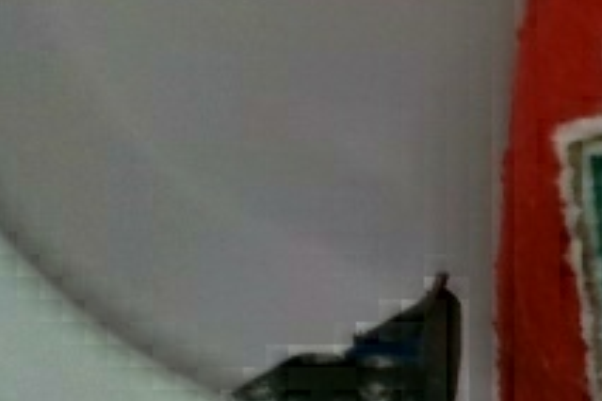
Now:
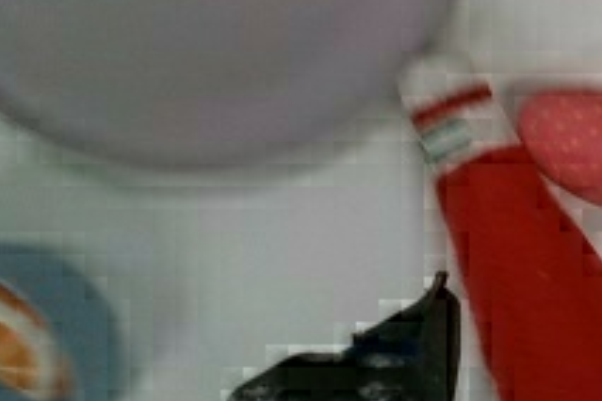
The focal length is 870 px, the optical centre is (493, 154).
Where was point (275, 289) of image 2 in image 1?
out of view
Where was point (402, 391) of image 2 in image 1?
on the gripper
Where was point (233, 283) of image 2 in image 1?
out of view
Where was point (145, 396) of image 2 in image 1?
out of view
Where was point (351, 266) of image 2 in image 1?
out of view
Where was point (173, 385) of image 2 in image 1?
out of view
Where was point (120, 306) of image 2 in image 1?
out of view
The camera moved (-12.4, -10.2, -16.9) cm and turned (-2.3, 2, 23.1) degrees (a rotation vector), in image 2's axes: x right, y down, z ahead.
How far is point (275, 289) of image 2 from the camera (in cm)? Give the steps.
Same point in image 1: out of view, so can't triangulate
Depth by eye ≈ 33.6 cm
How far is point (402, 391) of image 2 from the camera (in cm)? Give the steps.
Same point in image 1: it moves with the camera, so can't triangulate
Depth by eye ≈ 11.2 cm
